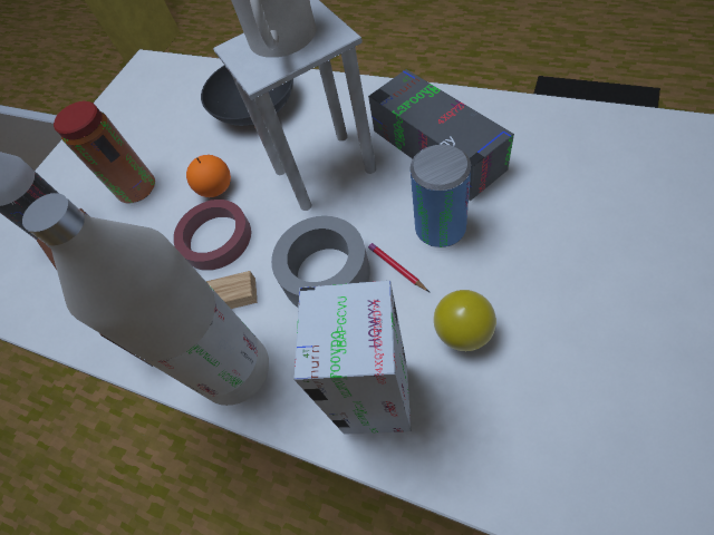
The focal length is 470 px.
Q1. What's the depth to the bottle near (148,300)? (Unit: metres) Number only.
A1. 0.340

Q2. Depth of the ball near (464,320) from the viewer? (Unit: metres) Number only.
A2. 0.475

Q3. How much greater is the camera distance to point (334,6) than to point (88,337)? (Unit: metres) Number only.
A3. 1.959

